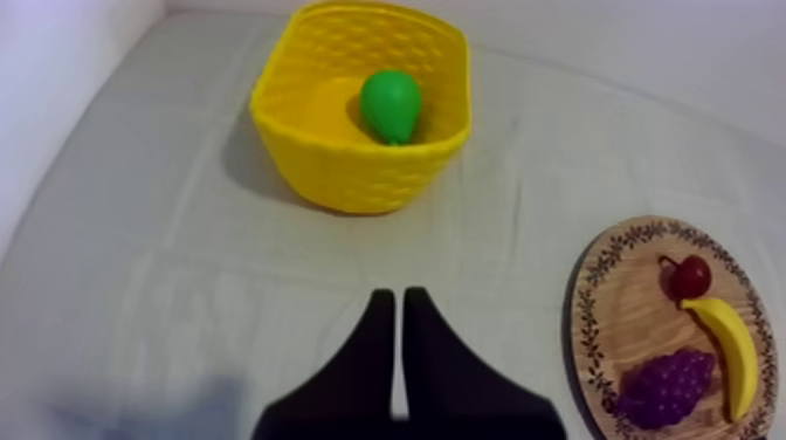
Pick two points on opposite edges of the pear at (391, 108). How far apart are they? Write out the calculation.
Physical size: about 6.6 cm
Endpoints: (359, 108), (420, 108)
Size in the image = 420 - 359 = 61 px
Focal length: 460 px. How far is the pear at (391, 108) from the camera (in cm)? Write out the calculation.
Depth = focal length * physical size / size in the image = 460 * 6.6 / 61 = 49.8 cm
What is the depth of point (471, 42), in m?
0.617
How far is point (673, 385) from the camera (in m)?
0.340
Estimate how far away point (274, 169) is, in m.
0.470
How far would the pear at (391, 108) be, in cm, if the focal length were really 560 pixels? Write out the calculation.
Depth = focal length * physical size / size in the image = 560 * 6.6 / 61 = 60.6 cm
